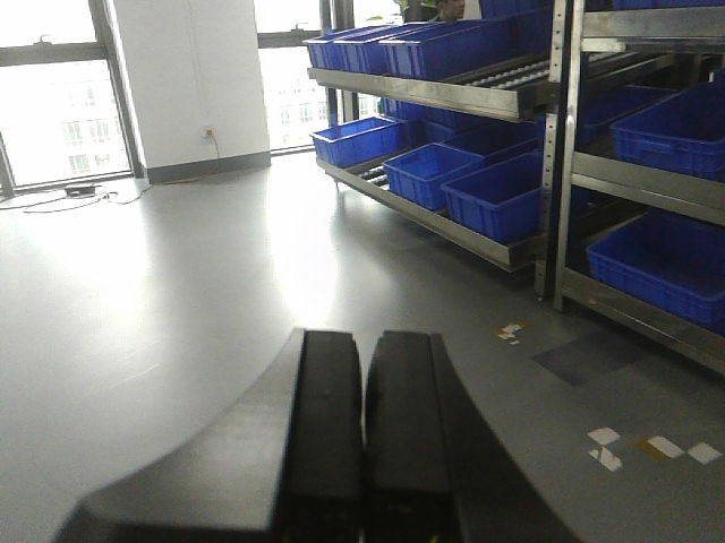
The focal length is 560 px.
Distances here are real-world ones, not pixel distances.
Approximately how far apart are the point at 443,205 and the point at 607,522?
4.530ft

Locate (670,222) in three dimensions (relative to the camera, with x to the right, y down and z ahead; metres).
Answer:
(1.002, -0.075, 1.756)

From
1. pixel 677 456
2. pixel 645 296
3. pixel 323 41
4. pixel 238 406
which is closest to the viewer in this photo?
pixel 238 406

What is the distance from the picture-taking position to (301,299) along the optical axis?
2129 millimetres

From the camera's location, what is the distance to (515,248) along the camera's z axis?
1.934 meters

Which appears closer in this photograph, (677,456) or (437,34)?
(677,456)

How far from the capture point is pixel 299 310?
6.739 feet

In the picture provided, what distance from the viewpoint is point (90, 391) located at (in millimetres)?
1687

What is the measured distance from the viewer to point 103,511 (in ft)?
0.201

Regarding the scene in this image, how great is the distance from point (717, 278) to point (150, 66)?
3.338m

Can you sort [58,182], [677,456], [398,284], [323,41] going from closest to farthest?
[677,456] → [398,284] → [323,41] → [58,182]

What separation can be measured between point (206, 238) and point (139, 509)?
284.6 centimetres

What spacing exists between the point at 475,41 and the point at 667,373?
4.576 feet

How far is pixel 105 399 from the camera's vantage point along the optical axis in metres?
1.646

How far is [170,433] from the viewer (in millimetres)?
1496

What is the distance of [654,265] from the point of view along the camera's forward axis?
5.757 ft

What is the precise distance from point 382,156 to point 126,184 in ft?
6.245

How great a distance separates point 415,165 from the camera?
2.610 metres

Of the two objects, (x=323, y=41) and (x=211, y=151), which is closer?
(x=323, y=41)

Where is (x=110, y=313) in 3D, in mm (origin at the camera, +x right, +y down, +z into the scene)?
(-909, 259, 2143)

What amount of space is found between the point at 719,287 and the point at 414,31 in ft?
5.162

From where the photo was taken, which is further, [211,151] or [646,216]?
[211,151]

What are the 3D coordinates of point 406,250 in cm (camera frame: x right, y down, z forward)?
(25.5, 1.9, 248.2)
